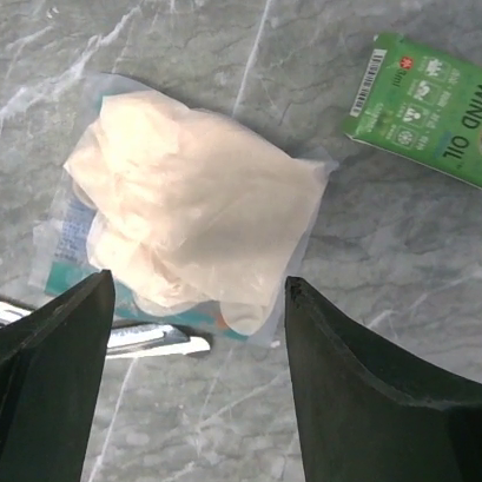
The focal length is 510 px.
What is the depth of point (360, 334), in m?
0.10
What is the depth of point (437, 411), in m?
0.04
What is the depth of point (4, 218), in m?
0.20
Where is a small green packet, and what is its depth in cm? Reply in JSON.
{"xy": [440, 111], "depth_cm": 16.1}
